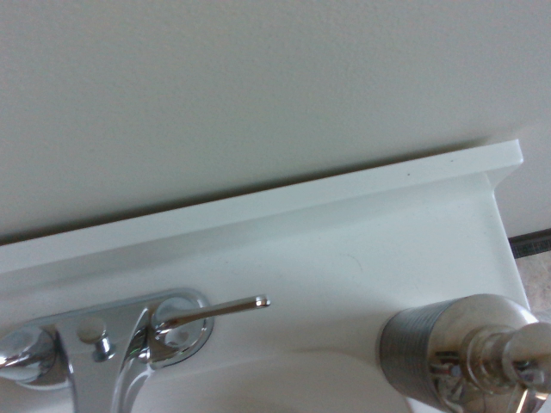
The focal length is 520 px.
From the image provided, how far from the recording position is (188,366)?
419 millimetres

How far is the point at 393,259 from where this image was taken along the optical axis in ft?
1.480

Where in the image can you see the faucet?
(129, 344)

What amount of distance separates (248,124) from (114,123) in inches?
3.14

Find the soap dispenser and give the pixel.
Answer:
[456, 353]

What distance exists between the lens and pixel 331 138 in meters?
0.367

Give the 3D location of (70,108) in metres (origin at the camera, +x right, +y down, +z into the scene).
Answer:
(-0.105, -0.047, 0.269)

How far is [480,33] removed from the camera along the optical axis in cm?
28.6

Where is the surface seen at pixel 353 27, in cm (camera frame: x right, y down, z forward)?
(3.8, -8.6, 25.9)

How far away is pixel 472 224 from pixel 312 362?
0.605 ft

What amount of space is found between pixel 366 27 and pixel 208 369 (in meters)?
0.290

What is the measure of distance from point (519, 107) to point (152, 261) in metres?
0.305

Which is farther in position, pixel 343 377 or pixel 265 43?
pixel 343 377

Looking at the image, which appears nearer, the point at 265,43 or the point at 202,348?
the point at 265,43

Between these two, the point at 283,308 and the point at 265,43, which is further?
the point at 283,308

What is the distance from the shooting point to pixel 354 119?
1.138ft

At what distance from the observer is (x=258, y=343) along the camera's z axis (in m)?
0.429

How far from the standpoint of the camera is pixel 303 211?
41.9cm

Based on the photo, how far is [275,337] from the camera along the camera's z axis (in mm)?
431
